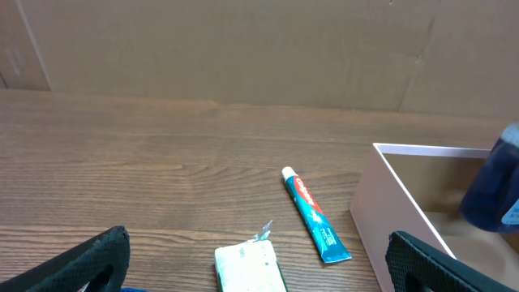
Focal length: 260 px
Which direction, right or left, would the blue soap bottle at [489, 207] travel in this view if relocated farther from the gripper on the same side?

right

If the green packet at [246, 260] and the blue soap bottle at [489, 207] traded places in a tray, with the blue soap bottle at [489, 207] moving to where the green packet at [246, 260] is, which way in the image would the blue soap bottle at [489, 207] move, left or right?

left

